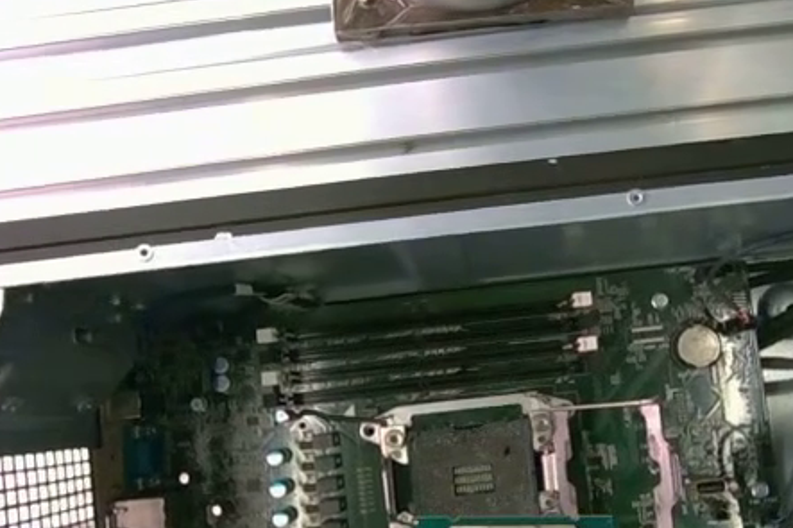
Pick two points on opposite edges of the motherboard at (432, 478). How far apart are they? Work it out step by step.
Actual size ~ 30.4 cm
Opposite edges: (120, 488), (768, 469)
Size in pixels = sqrt((768 - 120)**2 + (488 - 469)**2) = 648 px
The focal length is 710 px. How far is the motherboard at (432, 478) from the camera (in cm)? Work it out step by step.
Distance from the camera = focal length * actual size / size in pixels = 710 * 30.4 / 648 = 33.3 cm
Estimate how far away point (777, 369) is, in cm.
35.2
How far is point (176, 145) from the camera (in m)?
0.38
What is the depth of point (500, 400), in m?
0.34
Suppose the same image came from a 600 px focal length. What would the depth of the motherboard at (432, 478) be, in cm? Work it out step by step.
Distance from the camera = focal length * actual size / size in pixels = 600 * 30.4 / 648 = 28.1 cm
